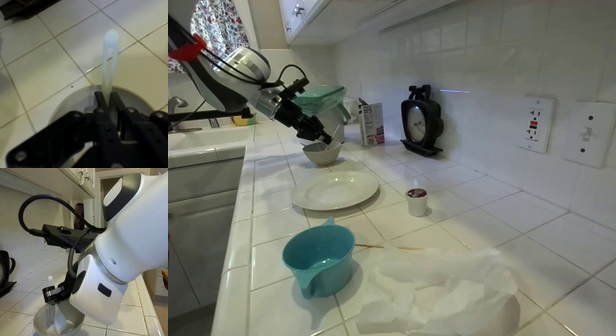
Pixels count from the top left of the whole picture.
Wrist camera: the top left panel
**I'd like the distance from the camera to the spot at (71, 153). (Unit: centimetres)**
11.7cm

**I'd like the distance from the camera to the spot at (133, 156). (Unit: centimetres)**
8.7cm

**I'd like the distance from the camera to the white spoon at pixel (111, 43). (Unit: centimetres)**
17.4cm

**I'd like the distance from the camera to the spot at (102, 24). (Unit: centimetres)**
34.1cm

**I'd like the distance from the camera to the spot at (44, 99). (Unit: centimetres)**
27.8cm

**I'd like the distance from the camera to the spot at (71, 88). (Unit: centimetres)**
28.0cm

